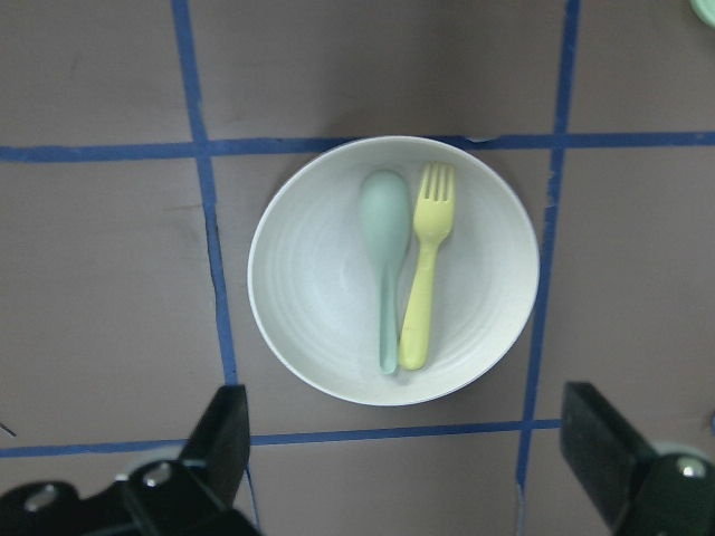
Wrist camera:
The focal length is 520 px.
Looking at point (339, 338) and point (461, 55), the one further back is point (339, 338).
Point (118, 235) is at a depth of 35.6 cm.
The distance from the camera to point (370, 505) exceeds that to point (139, 30) by 15.0 cm.
